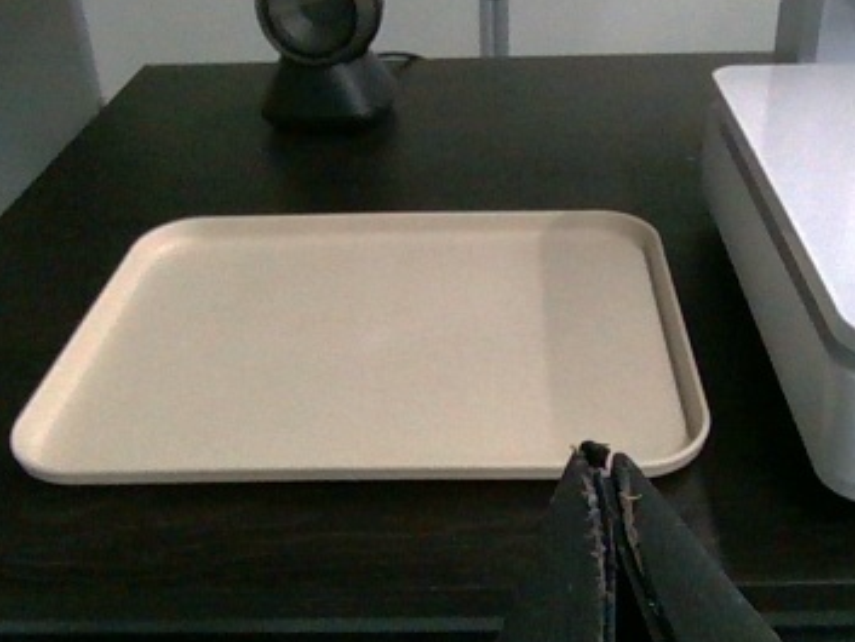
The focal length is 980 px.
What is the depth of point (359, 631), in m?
0.362
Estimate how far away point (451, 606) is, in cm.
35.8
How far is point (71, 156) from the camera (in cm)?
70.9
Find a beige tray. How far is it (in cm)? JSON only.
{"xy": [386, 342], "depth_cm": 49.6}
